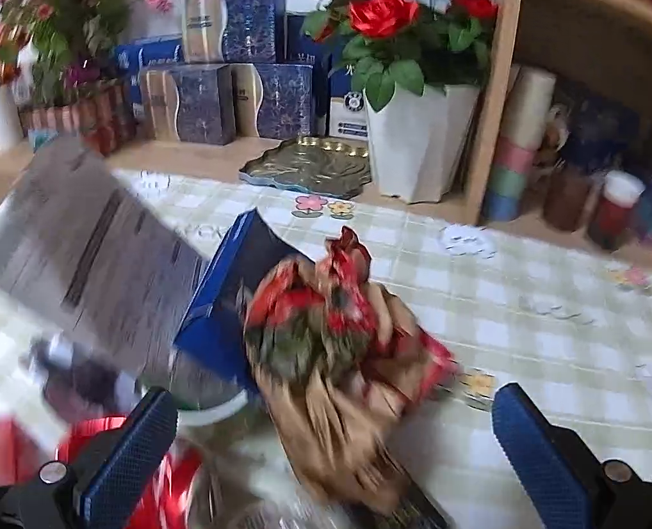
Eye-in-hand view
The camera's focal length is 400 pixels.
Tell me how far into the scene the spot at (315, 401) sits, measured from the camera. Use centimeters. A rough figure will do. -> 16 cm
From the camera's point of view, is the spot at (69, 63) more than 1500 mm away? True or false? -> False
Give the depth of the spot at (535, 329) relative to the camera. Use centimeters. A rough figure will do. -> 35 cm
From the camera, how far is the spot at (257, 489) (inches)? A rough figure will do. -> 9 in
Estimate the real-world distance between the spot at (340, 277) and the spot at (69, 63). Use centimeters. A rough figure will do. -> 108 cm
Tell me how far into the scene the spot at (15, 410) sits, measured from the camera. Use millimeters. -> 244 mm
